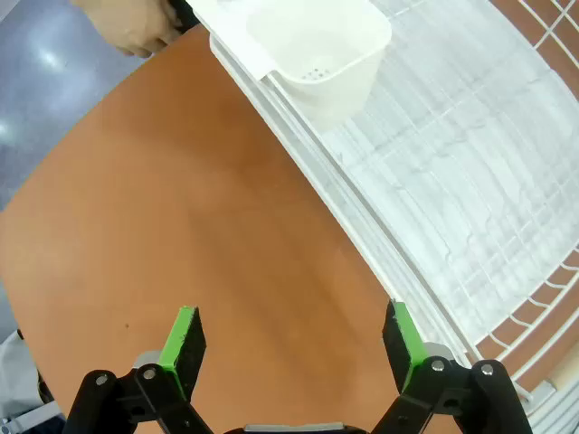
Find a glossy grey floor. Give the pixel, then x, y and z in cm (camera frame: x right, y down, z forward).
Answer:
(45, 90), at (-125.6, -67.7, 126.4)

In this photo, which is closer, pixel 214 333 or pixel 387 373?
pixel 387 373

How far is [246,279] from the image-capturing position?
30.1 centimetres

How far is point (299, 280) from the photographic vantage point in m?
0.295

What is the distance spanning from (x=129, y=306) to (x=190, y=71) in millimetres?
265

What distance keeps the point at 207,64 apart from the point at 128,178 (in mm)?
154

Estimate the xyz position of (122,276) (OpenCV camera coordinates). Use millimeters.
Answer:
(-177, 58, 316)

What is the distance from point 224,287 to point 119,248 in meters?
0.126

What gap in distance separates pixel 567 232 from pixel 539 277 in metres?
0.063

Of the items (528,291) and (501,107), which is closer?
(528,291)

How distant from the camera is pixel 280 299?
295mm

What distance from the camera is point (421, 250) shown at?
0.282 meters

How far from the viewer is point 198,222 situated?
0.312 meters

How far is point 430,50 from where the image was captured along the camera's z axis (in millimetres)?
284

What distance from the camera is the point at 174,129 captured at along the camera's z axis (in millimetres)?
326

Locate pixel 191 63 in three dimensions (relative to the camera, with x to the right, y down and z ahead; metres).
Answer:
(-0.111, -0.180, 0.333)

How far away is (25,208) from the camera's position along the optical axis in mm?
345
